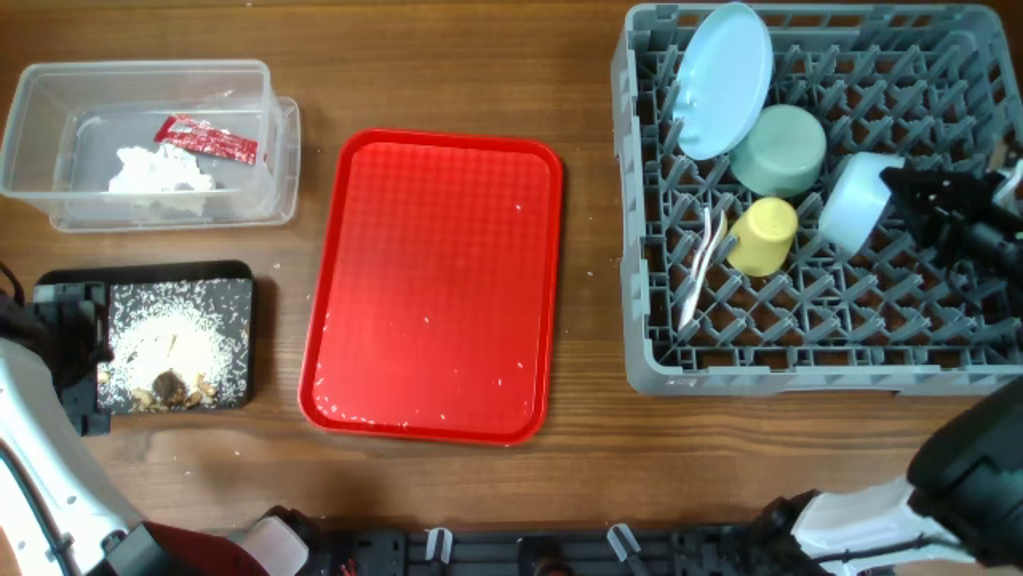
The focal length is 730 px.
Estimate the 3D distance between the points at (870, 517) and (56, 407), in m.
0.593
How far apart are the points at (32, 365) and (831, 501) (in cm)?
64.8
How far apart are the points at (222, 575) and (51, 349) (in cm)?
27.4
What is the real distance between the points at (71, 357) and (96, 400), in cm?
5.6
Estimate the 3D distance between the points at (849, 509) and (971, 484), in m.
0.169
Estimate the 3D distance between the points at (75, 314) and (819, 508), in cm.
69.5
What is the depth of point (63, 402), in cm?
64.1
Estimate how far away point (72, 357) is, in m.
0.610
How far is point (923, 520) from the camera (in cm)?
50.6
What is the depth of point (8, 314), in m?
0.501
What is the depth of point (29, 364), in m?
0.482
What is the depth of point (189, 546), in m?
0.416
